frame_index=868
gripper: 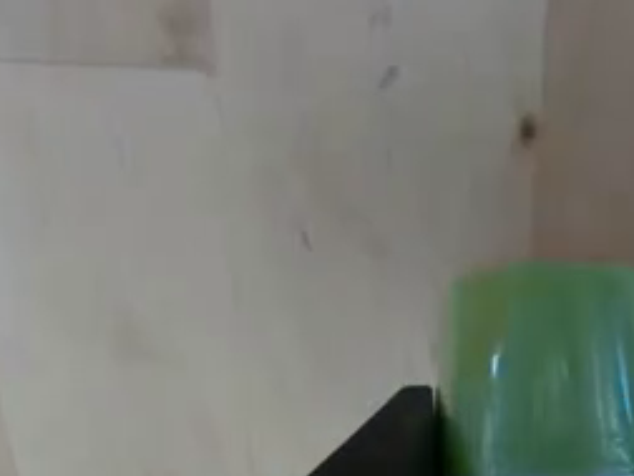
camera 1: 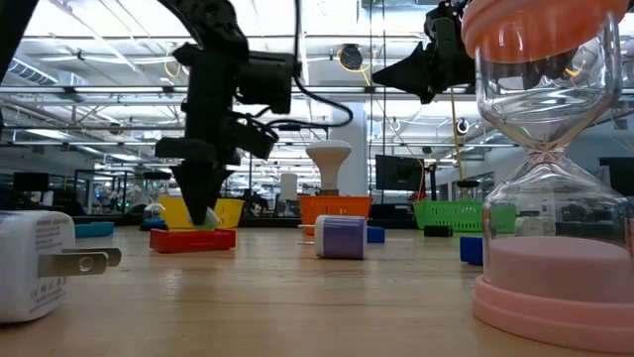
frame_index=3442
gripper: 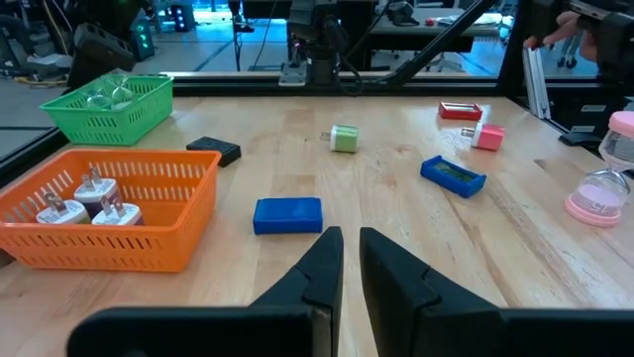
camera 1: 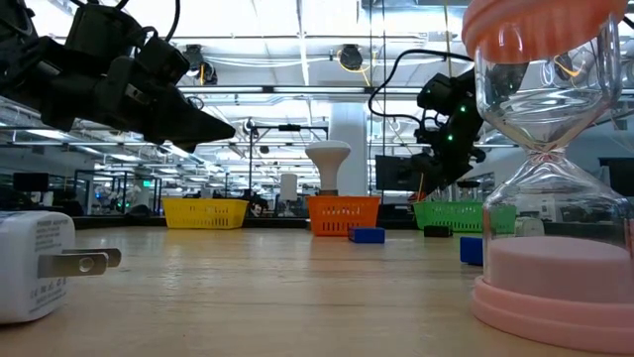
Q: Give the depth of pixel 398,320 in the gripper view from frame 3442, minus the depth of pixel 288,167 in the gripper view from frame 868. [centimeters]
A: -5.3
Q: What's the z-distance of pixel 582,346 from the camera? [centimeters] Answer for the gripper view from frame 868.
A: 9.1
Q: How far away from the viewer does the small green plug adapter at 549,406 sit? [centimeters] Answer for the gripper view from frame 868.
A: 8.8
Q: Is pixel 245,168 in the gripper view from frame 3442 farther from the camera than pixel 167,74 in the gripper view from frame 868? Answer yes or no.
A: Yes
